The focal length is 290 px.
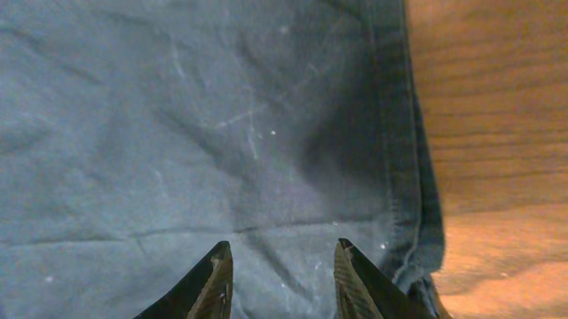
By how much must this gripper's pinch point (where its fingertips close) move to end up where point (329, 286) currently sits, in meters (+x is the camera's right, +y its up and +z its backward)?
(0.025, -0.032, -0.055)

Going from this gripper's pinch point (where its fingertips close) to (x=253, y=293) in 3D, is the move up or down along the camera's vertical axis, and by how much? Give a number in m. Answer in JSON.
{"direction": "down", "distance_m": 0.040}

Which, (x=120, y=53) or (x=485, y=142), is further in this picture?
(x=120, y=53)

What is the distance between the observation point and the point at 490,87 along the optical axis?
12.8 centimetres

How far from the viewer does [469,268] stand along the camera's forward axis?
134mm

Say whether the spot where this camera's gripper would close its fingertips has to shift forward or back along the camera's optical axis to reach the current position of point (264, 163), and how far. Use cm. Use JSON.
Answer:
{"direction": "forward", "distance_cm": 6.0}

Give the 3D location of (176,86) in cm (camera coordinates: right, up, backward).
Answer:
(-6.0, 4.1, -16.5)

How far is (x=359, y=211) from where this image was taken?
0.144 meters

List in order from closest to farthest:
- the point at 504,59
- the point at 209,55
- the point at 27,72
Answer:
the point at 504,59
the point at 209,55
the point at 27,72

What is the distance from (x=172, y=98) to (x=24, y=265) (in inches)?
6.38

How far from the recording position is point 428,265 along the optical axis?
137 mm

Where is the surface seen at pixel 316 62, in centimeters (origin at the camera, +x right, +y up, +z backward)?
(1.8, 4.9, -14.6)

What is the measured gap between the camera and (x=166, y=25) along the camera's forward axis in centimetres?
16.4

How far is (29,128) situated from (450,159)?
0.837 ft

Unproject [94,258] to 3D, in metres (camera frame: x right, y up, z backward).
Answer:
(-0.120, -0.065, -0.184)

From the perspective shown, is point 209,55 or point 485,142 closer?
point 485,142

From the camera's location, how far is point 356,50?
141mm

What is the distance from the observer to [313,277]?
15.1 cm

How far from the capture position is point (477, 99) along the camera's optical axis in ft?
0.424

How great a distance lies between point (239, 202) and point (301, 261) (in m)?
0.046

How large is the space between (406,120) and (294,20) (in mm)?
75

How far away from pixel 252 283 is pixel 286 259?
25 millimetres

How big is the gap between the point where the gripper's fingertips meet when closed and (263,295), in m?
0.076

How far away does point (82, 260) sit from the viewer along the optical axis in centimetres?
18.6

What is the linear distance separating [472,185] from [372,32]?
86 millimetres

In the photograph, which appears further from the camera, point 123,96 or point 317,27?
point 123,96

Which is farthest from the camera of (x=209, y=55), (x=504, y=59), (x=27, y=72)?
(x=27, y=72)
